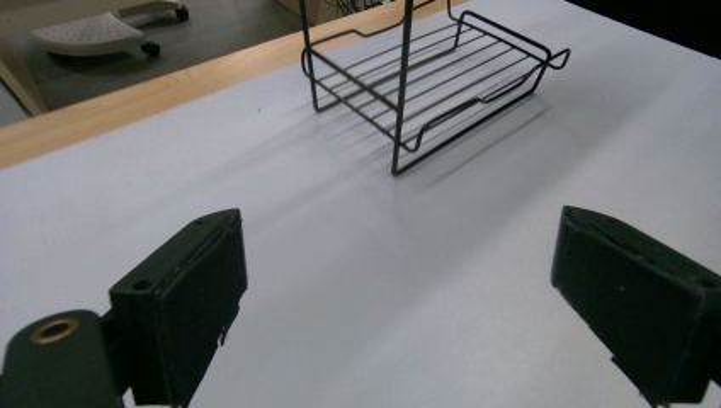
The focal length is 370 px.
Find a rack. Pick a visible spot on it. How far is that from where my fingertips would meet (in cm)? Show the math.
Where the fingertips would meet: pixel (392, 228), depth ~ 11.4 cm
Rack: pixel (427, 85), depth ~ 37.7 cm
Forward = object depth - fingertip depth = 37.7 - 11.4 = 26.3 cm
Right of the fingertips ~ 5.9 cm
Down from the fingertips ~ -12.9 cm
Total distance = sqrt(forward**2 + right**2 + down**2) = sqrt(26.3**2 + 5.9**2 + (-12.9)**2) = 29.9 cm
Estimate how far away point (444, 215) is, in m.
0.270
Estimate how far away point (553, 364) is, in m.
0.204
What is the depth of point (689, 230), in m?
0.266
